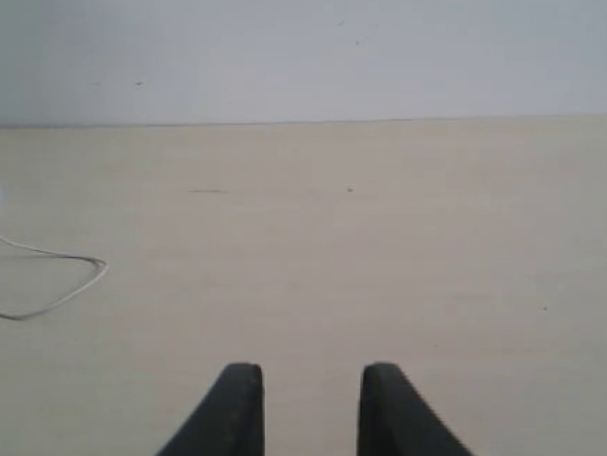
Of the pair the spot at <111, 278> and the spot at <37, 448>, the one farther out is the spot at <111, 278>.
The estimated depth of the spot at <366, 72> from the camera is 67cm.
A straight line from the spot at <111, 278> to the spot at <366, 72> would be 33cm long.
